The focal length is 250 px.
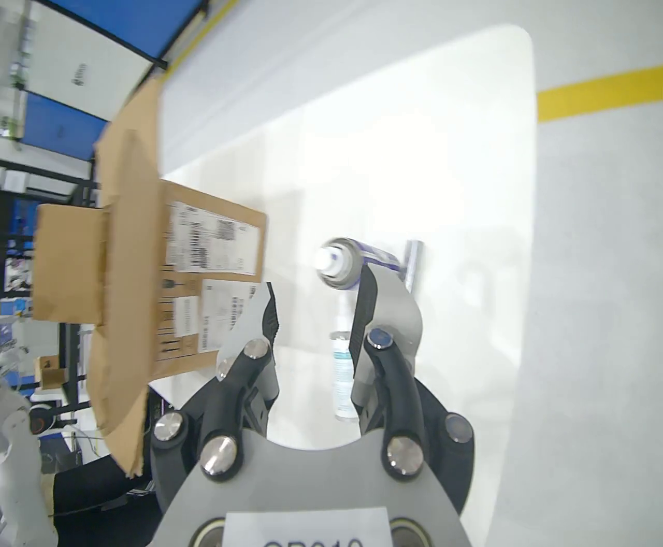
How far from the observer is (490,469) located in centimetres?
20.9

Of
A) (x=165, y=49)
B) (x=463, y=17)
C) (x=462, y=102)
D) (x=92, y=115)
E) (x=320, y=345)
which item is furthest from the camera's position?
(x=92, y=115)

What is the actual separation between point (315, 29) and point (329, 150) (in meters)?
1.46

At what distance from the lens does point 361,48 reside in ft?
3.56

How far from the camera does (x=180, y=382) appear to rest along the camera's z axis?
569mm

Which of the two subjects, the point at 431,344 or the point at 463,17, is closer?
the point at 431,344

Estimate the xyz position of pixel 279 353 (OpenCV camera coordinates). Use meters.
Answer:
(-0.069, 0.122, 0.377)

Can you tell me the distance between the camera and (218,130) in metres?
1.73

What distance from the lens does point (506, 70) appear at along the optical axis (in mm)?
213

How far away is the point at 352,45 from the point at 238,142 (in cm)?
108.9

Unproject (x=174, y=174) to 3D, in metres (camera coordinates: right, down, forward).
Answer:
(-0.387, -0.251, 0.631)

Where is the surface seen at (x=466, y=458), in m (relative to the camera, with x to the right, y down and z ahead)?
(0.035, 0.046, 0.060)

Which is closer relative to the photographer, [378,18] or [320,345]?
[320,345]

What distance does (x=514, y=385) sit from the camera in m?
0.20

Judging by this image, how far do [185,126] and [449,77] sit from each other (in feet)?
8.02

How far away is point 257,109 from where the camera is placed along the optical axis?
4.882 ft

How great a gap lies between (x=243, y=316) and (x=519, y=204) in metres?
0.24

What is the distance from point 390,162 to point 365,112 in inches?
3.15

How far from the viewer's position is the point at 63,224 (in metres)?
0.45

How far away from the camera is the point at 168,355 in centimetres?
30.0

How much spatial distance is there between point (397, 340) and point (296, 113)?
0.40m

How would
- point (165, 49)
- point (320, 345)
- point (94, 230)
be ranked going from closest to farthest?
point (320, 345), point (94, 230), point (165, 49)

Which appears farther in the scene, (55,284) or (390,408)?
(55,284)
